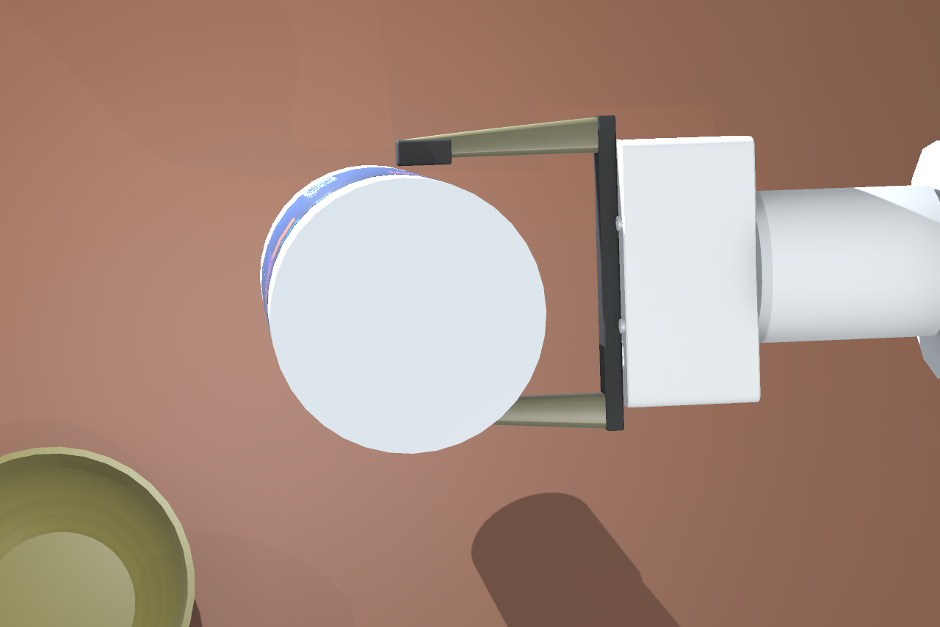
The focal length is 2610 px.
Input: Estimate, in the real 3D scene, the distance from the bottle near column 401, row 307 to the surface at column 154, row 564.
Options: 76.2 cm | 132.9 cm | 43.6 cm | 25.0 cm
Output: 43.6 cm
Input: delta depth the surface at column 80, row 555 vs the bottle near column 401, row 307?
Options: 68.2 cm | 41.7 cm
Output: 41.7 cm
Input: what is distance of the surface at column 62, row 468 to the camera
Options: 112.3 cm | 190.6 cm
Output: 112.3 cm
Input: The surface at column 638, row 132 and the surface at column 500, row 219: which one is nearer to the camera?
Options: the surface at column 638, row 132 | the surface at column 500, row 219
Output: the surface at column 500, row 219
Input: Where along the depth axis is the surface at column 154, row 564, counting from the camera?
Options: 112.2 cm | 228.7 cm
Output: 112.2 cm
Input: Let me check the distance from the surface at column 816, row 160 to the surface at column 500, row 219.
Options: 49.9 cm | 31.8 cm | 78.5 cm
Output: 49.9 cm
